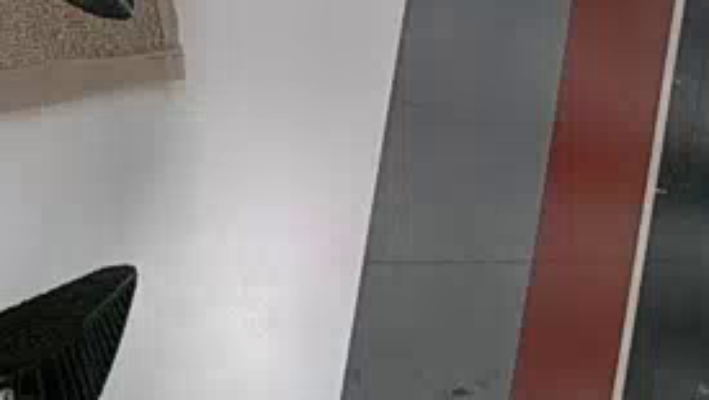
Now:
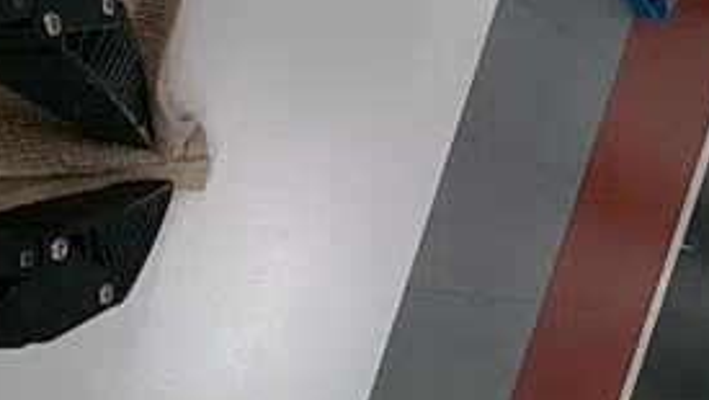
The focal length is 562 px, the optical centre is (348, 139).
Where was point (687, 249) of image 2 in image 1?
[661, 192]
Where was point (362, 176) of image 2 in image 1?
[325, 83]
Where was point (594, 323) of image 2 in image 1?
[584, 275]
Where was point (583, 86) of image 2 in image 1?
[538, 49]
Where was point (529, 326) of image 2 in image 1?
[523, 285]
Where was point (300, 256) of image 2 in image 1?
[284, 151]
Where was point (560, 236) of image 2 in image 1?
[539, 194]
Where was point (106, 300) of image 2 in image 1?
moved
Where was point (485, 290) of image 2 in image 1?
[475, 255]
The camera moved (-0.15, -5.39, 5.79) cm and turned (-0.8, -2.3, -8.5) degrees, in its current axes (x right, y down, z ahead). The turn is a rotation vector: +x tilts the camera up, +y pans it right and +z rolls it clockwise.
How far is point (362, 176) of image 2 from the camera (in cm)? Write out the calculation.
Match in image 1: (325, 83)
Lens distortion: small
Corrected for the turn = (325, 83) rotated by (0.8, 2.3, 8.5) degrees = (357, 74)
Disparity in y = 74 - 176 = -102 px
Pixels from centre = 74 - 139 = -65 px
Depth = (focal length * move down - pixels from centre * move ahead) / disparity = (562 * (-5.39) - (-65) * 5.79) / (-102) = (-3029.18 - (-376.35)) / (-102) = -2652.83 / (-102) = 26.0 cm
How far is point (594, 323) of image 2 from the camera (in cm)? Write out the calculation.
Match in image 1: (584, 275)
Lens distortion: small
Corrected for the turn = (584, 275) rotated by (0.8, 2.3, 8.5) degrees = (587, 304)
Disparity in y = 304 - 323 = -19 px
Pixels from centre = 304 - 139 = 165 px
Depth = (focal length * move down - pixels from centre * move ahead) / disparity = (562 * (-5.39) - 165 * 5.79) / (-19) = (-3029.18 - 955.35) / (-19) = -3984.53 / (-19) = 209.7 cm
